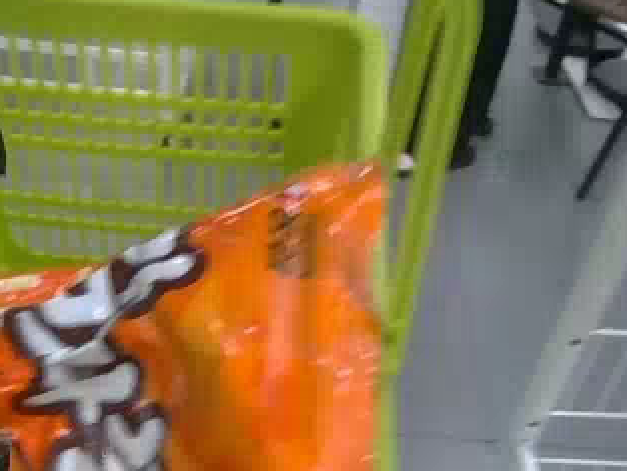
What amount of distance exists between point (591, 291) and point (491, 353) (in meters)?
1.22

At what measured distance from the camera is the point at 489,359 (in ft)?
5.24

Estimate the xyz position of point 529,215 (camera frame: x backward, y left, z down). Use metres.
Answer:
(-1.999, -0.539, -0.047)

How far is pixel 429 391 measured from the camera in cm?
151.6

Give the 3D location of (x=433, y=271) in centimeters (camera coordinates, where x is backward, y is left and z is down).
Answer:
(-179.0, -26.9, 8.4)

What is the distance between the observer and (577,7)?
1872 millimetres

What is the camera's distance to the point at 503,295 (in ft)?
5.76

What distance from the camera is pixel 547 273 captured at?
1.83 meters

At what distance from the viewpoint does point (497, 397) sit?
1.52 m

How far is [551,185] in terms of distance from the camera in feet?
6.95

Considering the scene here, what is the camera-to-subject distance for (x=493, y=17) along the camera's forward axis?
1898mm

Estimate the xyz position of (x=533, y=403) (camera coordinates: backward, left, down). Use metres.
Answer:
(-0.501, -0.141, 0.108)

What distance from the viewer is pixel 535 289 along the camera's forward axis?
5.856ft
